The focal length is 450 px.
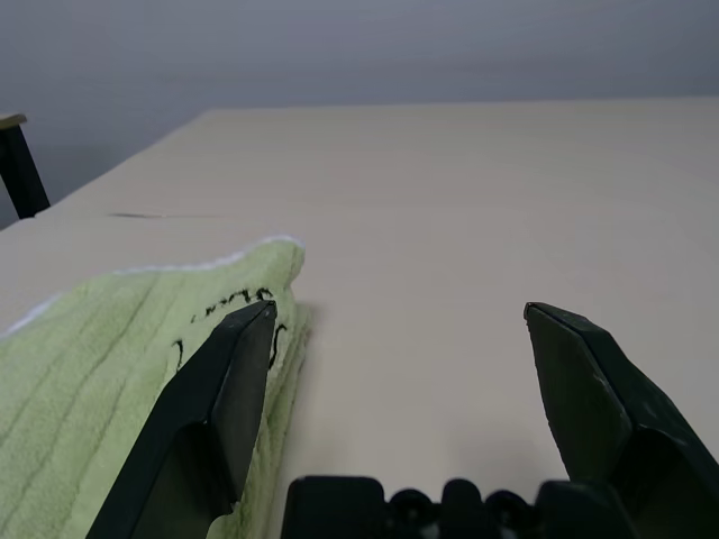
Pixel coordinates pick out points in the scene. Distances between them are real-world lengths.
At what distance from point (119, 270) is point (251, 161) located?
0.924ft

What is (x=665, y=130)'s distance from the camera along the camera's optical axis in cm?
62.5

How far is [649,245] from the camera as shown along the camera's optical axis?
33.0 cm

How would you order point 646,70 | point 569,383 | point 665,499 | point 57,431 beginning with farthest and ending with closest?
point 646,70, point 57,431, point 569,383, point 665,499

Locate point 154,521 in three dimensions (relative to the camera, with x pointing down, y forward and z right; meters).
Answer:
(0.035, 0.063, -0.029)

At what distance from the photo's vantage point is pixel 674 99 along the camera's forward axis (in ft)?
2.649

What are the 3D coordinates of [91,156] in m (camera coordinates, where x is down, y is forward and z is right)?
(-0.275, 1.032, -0.623)

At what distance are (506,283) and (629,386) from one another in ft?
0.706

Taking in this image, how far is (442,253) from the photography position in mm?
331

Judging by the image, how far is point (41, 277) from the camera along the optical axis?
1.050 feet

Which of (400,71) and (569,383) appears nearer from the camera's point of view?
(569,383)

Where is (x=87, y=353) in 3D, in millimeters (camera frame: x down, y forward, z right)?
(33, 184, -113)

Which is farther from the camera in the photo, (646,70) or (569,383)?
(646,70)

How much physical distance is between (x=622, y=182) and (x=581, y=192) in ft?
0.195

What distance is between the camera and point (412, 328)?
0.830 ft

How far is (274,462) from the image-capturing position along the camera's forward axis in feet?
0.579

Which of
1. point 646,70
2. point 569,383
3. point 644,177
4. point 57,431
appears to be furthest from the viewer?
point 646,70

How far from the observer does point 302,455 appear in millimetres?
183

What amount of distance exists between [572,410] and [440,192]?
367 mm

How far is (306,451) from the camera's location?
7.25 inches

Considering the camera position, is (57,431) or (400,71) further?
(400,71)

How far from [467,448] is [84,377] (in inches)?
6.08

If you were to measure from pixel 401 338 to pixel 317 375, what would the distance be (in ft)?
0.170
